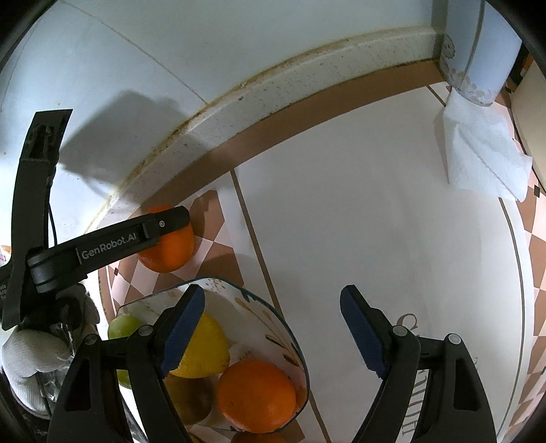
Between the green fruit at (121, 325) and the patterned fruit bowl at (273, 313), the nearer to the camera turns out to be the patterned fruit bowl.
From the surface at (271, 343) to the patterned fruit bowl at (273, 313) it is 3.7 cm.
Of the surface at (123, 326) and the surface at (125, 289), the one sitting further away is the surface at (125, 289).
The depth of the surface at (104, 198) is 21.1 cm.
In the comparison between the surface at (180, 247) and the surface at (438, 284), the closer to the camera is the surface at (438, 284).
